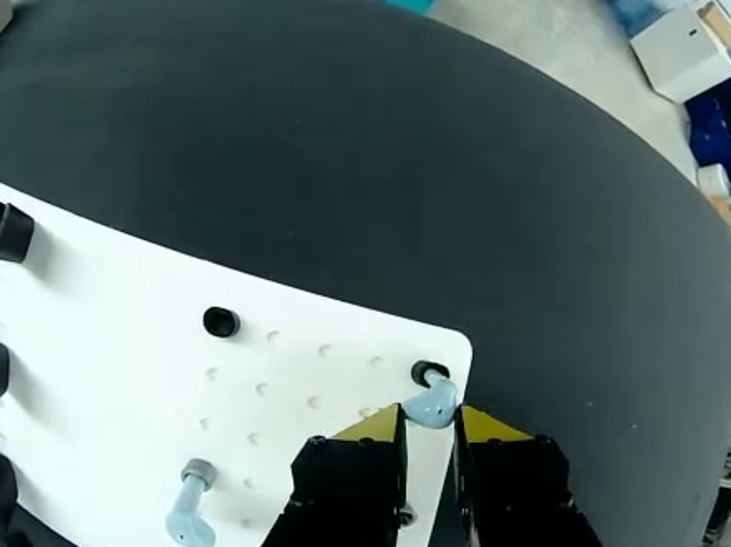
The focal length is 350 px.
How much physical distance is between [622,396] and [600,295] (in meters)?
0.068

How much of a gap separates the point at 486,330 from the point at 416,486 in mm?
77

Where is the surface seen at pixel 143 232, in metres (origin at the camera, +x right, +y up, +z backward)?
(-0.097, 0.017, -0.128)

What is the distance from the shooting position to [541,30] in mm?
1285

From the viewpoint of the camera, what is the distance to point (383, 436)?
86 millimetres

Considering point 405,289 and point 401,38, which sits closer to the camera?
point 405,289

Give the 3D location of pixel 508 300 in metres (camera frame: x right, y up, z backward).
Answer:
(0.067, -0.013, -0.155)

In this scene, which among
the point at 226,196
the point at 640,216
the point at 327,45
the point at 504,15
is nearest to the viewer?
the point at 226,196

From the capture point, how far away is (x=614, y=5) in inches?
60.90

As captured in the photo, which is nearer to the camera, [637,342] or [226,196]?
[226,196]

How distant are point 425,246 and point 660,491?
271mm

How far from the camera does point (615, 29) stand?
152.7 cm

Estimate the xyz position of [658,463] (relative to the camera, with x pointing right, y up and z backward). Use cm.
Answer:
(20.9, -14.6, -16.2)

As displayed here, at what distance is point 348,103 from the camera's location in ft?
0.510

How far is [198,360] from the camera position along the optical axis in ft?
0.389

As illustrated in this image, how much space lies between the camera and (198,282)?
0.403 ft

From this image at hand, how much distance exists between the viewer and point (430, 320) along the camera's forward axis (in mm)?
146

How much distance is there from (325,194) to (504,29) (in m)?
1.643

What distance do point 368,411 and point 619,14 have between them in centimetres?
305.8

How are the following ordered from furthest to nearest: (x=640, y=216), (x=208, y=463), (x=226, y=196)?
(x=640, y=216)
(x=226, y=196)
(x=208, y=463)

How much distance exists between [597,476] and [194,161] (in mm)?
274

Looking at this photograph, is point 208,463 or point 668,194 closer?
point 208,463

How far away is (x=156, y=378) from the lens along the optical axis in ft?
0.374
